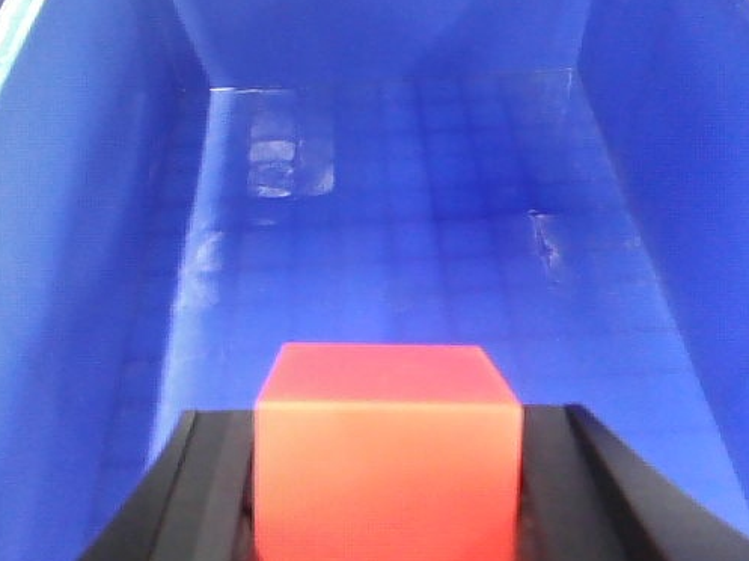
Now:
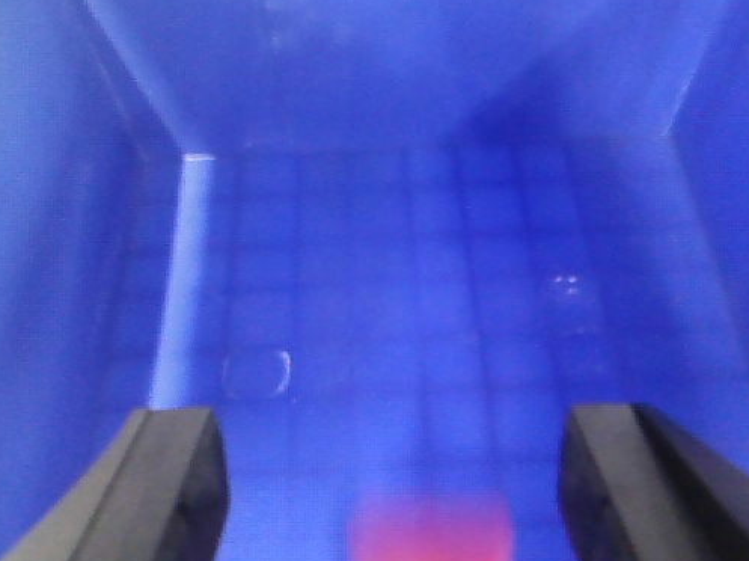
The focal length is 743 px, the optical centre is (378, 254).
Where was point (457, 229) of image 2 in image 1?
[417, 129]
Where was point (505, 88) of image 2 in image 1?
[450, 29]
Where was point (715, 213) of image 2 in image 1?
[603, 107]
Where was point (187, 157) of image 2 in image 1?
[216, 89]
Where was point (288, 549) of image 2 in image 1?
[292, 310]
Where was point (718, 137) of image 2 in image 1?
[601, 54]
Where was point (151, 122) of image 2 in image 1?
[191, 59]
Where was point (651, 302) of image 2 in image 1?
[558, 167]
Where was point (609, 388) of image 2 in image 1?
[524, 217]
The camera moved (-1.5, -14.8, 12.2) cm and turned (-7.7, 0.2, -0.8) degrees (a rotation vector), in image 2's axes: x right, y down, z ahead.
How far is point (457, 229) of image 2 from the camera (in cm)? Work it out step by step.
In image 1: (417, 129)
Lens distortion: small
With the camera's turn undone = (417, 129) rotated by (7.7, -0.2, 0.8) degrees = (418, 24)
Disparity in y = 24 - 229 = -205 px
Pixels from centre = 24 - 254 = -230 px
Depth = (focal length · move down - pixels from centre · move ahead) / disparity = (743 · (-14.8) - (-230) · 12.2) / (-205) = (-10996.4 - (-2806)) / (-205) = -8190.4 / (-205) = 40.0 cm
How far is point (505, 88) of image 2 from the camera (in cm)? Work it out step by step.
In image 1: (450, 29)
Lens distortion: small
With the camera's turn undone = (450, 29) rotated by (7.7, -0.2, 0.8) degrees = (455, -84)
Disparity in y = -84 - 88 = -172 px
Pixels from centre = -84 - 254 = -338 px
Depth = (focal length · move down - pixels from centre · move ahead) / disparity = (743 · (-14.8) - (-338) · 12.2) / (-172) = (-10996.4 - (-4123.6)) / (-172) = -6872.8 / (-172) = 40.0 cm
